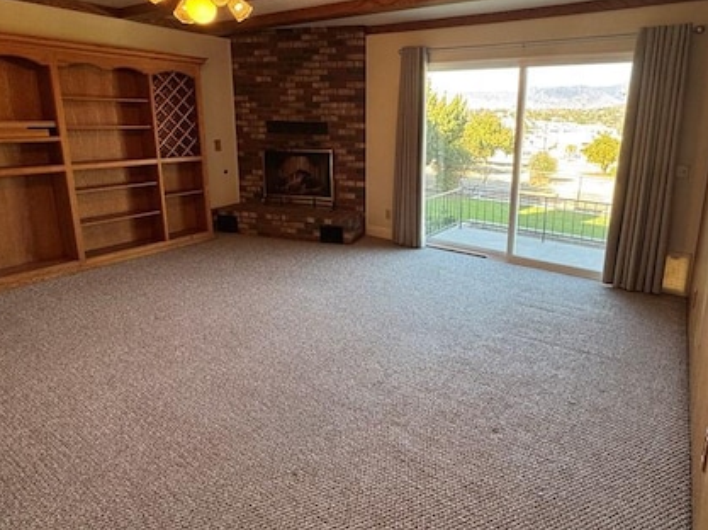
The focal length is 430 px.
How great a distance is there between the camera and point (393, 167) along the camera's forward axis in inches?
192

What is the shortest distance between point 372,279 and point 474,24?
105 inches

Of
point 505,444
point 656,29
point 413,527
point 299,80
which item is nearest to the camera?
point 413,527

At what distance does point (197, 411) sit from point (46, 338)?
1487mm

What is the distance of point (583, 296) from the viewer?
11.4ft

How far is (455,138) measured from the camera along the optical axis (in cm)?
450

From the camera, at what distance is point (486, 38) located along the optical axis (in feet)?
12.5

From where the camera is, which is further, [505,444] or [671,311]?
[671,311]

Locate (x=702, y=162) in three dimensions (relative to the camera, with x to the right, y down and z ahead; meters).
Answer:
(2.82, -0.83, 3.10)

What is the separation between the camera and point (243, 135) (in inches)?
223

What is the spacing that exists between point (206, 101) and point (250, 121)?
561 mm

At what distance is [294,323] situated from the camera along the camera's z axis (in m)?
3.25

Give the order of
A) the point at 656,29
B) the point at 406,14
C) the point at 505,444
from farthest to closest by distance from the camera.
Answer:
1. the point at 406,14
2. the point at 656,29
3. the point at 505,444

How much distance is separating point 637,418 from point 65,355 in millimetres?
3306

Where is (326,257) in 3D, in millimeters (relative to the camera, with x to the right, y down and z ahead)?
(-261, -117, 4653)

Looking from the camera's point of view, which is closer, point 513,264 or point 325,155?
point 513,264

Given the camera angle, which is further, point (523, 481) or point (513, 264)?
point (513, 264)

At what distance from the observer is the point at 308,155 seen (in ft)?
17.5

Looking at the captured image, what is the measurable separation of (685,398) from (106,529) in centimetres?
271

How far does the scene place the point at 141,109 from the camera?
476cm

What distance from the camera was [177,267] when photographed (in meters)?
4.49

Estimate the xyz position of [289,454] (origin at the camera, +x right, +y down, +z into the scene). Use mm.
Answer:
(-269, 824, 2085)

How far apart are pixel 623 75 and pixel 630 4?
1.85ft
